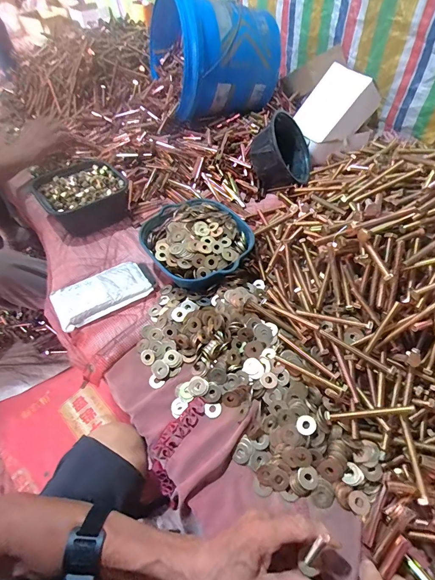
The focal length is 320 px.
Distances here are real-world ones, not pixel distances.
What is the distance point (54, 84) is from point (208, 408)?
3.842 ft

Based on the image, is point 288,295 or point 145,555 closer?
point 145,555

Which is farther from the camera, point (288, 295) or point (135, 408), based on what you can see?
point (288, 295)

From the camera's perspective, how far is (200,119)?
2.789 feet

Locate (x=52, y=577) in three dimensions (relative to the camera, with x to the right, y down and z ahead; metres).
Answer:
(-0.171, 0.299, 0.333)

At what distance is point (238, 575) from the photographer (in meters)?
0.313

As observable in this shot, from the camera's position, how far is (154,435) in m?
0.452

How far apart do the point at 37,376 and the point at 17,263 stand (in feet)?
1.373

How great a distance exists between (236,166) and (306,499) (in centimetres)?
69.3

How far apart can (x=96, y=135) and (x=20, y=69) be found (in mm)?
436

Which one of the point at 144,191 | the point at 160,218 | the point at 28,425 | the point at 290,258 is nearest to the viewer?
the point at 290,258

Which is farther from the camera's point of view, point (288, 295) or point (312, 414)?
point (288, 295)

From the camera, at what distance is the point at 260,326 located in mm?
500

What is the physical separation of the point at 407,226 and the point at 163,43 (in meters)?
0.803

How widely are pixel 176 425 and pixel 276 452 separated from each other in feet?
0.461

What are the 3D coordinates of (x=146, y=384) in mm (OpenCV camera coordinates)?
(-111, 148, 500)

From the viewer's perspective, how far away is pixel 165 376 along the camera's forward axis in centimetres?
50.4

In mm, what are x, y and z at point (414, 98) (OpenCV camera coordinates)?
(529, -516, 859)

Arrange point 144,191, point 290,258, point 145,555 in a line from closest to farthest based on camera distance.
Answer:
point 145,555 < point 290,258 < point 144,191

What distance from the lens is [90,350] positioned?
0.520 m

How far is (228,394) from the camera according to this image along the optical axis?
18.58 inches

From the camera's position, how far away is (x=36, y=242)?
1318mm

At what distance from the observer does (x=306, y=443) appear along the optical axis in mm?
414
